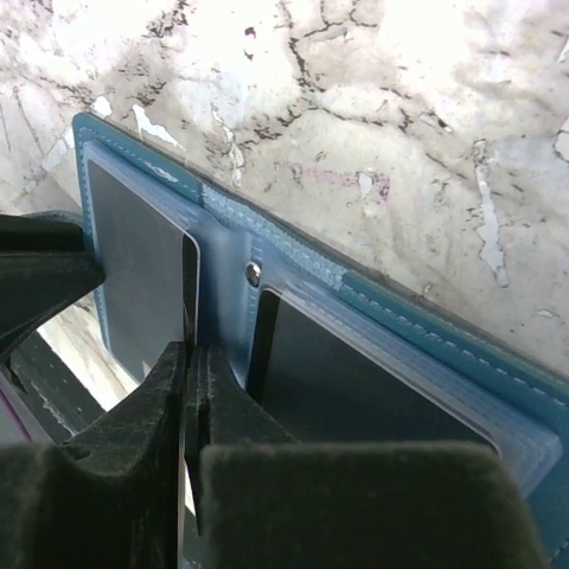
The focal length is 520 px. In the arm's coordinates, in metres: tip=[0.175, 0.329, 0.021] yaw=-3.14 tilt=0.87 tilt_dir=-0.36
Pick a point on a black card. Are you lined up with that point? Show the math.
Black card: at (353, 384)
Going straight down, the gripper lands at: (217, 337)
Error right in the image ≈ 0.051 m
Error up in the image ≈ 0.023 m (as if seen from straight overhead; perspective puts the point's pixel below the landing spot)
Image right, in the arm's axes = (cos(yaw), sin(yaw)) = (cos(-3.14), sin(-3.14)) = (-1.000, -0.002)
Image up, in the arm's axes = (-sin(yaw), cos(yaw)) = (0.002, -1.000)
Move = error right × image right + error up × image up = 0.051 × (-1.000, -0.002) + 0.023 × (0.002, -1.000) = (-0.051, -0.023) m
Target = tip + move = (0.175, 0.329) + (-0.051, -0.023) = (0.124, 0.306) m
Length of the move = √((-0.051)² + (-0.023)²) = 0.056 m
Lined up (within 0.02 m)? 0.056 ≥ 0.02, so no
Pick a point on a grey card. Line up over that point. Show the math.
Grey card: at (145, 279)
Going straight down, the gripper lands at: (217, 337)
Error right in the image ≈ -0.023 m
Error up in the image ≈ 0.014 m
Image right, in the arm's axes = (cos(yaw), sin(yaw)) = (cos(-3.14), sin(-3.14)) = (-1.000, -0.002)
Image up, in the arm's axes = (-sin(yaw), cos(yaw)) = (0.002, -1.000)
Move = error right × image right + error up × image up = -0.023 × (-1.000, -0.002) + 0.014 × (0.002, -1.000) = (0.023, -0.014) m
Target = tip + move = (0.175, 0.329) + (0.023, -0.014) = (0.198, 0.315) m
Length of the move = √(0.023² + (-0.014)²) = 0.027 m
Lined up to begin with (within 0.02 m)? 0.027 ≥ 0.02, so no
